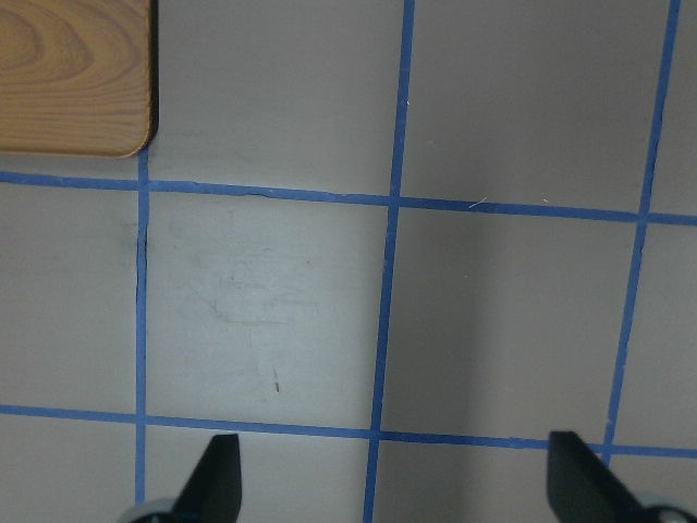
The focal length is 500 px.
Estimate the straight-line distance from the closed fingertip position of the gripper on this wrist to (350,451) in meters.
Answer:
0.387

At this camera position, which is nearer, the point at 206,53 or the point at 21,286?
the point at 206,53

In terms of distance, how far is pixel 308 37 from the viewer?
464 millimetres

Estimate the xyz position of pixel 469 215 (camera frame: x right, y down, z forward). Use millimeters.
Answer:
(113, -44, 486)

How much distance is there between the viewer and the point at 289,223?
48.8cm

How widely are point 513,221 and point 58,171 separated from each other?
1.444 feet

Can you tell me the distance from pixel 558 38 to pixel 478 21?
0.075m

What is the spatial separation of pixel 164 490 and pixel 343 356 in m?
0.238

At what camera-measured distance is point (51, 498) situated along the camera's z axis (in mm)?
529

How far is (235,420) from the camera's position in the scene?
0.517 metres

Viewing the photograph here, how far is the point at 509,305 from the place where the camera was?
19.63 inches

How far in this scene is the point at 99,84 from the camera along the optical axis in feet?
1.536

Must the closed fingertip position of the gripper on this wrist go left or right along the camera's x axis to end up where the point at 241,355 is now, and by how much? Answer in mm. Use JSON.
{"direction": "left", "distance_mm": 125}

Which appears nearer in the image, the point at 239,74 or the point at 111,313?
the point at 239,74

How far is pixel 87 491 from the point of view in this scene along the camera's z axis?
0.528 metres

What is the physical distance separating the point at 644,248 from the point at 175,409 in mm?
493

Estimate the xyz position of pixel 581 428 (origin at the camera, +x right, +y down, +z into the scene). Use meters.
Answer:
(0.234, 0.173, 0.517)

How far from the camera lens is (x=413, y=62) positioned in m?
0.467

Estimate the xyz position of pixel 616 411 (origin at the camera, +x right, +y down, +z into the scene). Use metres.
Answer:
(0.269, 0.154, 0.514)

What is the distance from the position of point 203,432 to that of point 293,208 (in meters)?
0.249

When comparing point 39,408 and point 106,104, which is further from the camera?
point 39,408

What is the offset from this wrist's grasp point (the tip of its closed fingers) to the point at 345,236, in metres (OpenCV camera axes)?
(-0.019, -0.081, 0.330)

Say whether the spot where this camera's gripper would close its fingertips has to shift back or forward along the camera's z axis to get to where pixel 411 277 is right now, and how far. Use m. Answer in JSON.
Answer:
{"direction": "forward", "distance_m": 0.335}

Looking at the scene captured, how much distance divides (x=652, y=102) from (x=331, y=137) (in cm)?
30.3

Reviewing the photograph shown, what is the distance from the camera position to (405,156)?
0.479m
